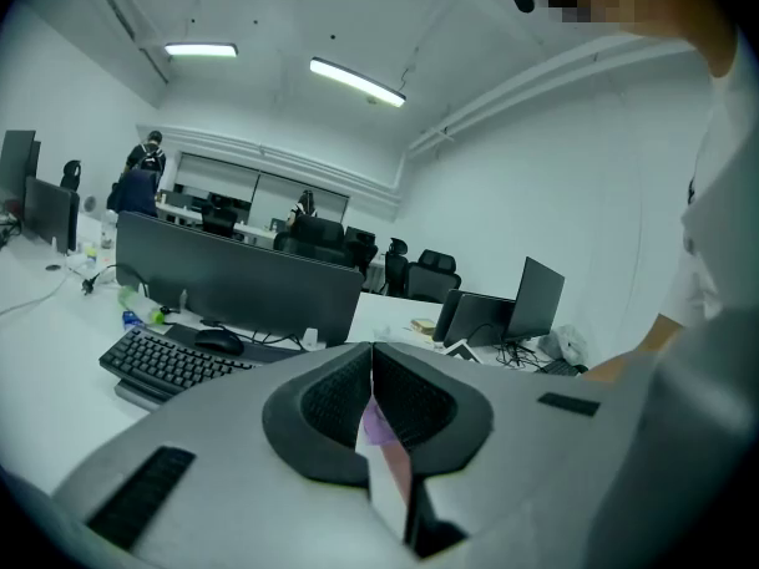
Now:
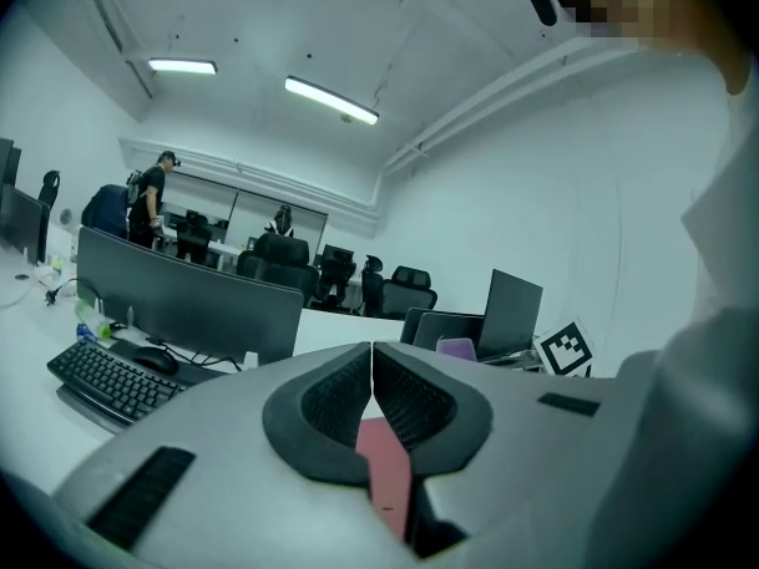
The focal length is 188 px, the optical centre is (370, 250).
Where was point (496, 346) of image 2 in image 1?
[520, 331]
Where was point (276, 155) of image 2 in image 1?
[298, 137]
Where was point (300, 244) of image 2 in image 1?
[335, 226]
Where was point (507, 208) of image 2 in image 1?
[534, 198]
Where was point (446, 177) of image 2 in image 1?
[472, 163]
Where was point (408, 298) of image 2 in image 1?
[432, 281]
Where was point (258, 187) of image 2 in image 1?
[280, 169]
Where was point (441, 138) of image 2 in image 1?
[469, 124]
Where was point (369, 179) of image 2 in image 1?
[392, 162]
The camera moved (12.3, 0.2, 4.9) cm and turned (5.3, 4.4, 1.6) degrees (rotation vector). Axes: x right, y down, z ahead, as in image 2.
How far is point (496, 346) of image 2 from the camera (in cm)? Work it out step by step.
In image 1: (520, 331)
Lens distortion: too large to triangulate
Estimated depth ≈ 65.2 cm
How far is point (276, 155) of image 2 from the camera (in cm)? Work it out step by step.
In image 1: (298, 137)
Lens distortion: too large to triangulate
Estimated depth ≈ 292.6 cm
